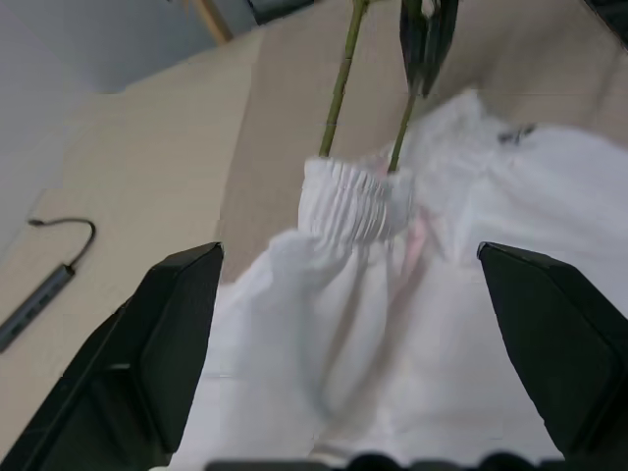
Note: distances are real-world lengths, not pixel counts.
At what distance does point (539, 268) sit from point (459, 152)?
0.792 feet

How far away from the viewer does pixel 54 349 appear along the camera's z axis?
371mm

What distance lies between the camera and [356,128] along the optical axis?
386mm

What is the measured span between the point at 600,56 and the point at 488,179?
0.17 m

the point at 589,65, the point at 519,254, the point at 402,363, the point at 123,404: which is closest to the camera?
the point at 123,404

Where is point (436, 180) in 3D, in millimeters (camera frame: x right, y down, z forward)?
(95, -43, 295)

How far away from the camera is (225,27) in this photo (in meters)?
0.69

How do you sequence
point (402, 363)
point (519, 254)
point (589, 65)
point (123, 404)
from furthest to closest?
point (589, 65) > point (402, 363) > point (519, 254) > point (123, 404)

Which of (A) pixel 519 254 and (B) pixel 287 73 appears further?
(B) pixel 287 73

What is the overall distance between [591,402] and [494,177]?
236 mm

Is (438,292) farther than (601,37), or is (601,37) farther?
(601,37)

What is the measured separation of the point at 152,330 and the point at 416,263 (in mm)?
216

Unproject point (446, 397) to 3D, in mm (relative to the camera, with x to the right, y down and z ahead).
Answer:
(72, 86, 204)

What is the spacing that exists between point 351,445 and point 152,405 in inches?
6.81

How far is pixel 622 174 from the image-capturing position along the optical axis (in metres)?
0.23

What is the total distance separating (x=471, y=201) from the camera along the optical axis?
0.892ft

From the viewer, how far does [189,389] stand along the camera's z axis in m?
0.08

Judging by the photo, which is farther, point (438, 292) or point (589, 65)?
point (589, 65)

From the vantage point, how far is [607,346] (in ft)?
0.20

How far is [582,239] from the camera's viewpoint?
226 mm

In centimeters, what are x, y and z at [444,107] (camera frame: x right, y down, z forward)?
(12.0, -11.6, 34.6)

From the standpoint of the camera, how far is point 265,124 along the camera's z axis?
0.46 meters

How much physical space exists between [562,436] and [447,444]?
0.14m
